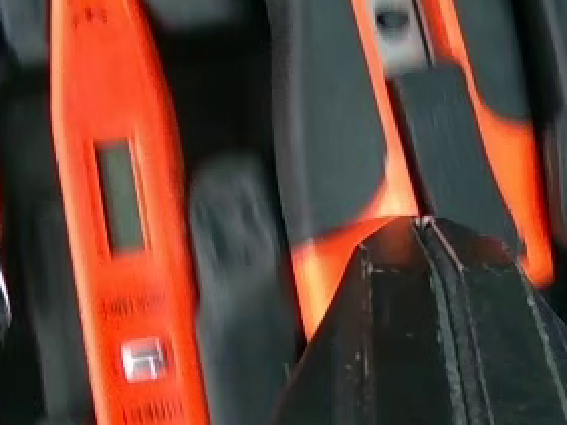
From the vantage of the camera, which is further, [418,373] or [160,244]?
[160,244]

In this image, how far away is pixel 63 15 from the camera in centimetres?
11.6

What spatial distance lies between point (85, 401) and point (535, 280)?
65mm

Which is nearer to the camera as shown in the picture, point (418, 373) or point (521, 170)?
point (418, 373)

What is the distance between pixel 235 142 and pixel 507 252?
0.046 meters

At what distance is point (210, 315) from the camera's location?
0.353ft

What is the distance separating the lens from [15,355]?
0.393ft

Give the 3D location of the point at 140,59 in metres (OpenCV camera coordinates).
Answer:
(-0.020, -0.022, 0.114)

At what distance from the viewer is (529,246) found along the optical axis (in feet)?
0.353

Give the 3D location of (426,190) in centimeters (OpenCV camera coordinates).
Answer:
(2.0, -0.3, 10.8)

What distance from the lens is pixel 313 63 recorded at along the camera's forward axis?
0.354 ft

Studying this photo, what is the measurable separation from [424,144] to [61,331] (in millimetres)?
58

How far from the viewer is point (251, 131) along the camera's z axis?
118 mm

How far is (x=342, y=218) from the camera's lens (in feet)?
0.345

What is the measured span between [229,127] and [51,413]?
0.048m

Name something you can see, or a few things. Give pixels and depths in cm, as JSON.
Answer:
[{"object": "slim orange tester screwdriver", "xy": [114, 224], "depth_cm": 11.2}]

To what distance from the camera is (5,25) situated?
12.1 centimetres
